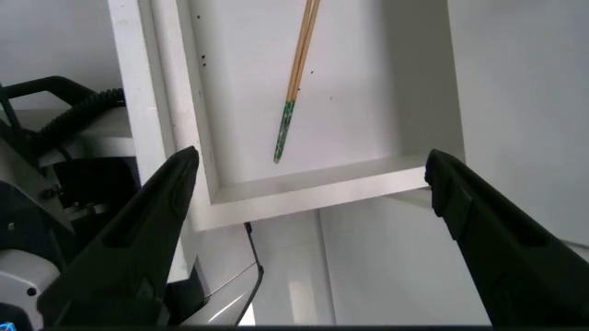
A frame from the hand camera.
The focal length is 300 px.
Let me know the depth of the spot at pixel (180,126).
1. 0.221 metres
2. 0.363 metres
1.
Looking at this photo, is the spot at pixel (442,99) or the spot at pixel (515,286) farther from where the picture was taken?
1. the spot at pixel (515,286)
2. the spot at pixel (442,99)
2.
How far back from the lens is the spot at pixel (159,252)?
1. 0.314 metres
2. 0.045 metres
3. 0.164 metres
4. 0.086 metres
4.
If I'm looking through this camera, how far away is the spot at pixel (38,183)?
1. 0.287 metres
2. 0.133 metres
1.
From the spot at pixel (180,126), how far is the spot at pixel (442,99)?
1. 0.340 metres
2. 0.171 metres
1.
